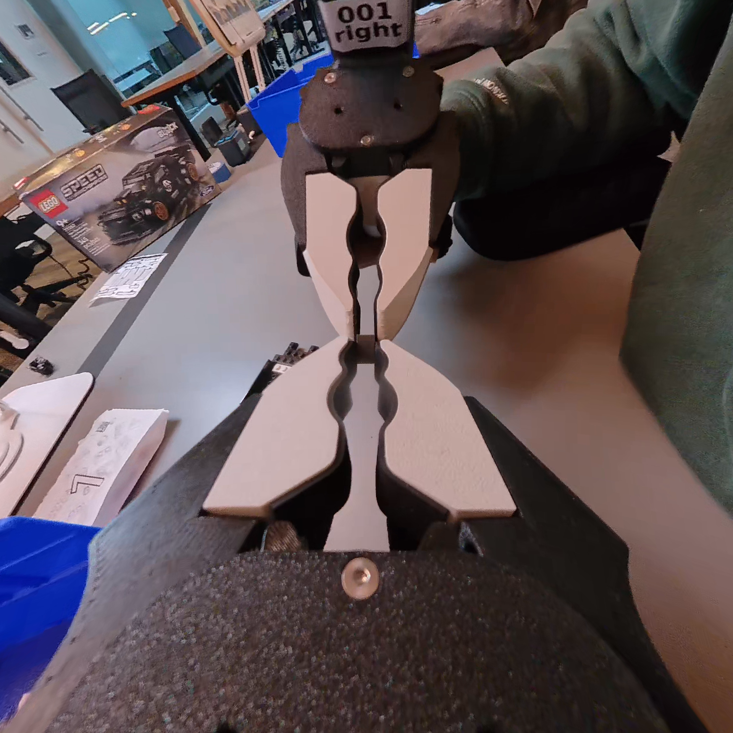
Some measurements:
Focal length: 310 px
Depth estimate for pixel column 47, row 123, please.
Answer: In camera coordinates, pixel column 47, row 123 has a depth of 3888 mm.
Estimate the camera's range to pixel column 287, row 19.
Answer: The range from the camera to pixel column 287, row 19 is 4505 mm.
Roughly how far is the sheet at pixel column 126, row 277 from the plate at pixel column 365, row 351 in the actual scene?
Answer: The estimated distance from the plate at pixel column 365, row 351 to the sheet at pixel column 126, row 277 is 545 mm.
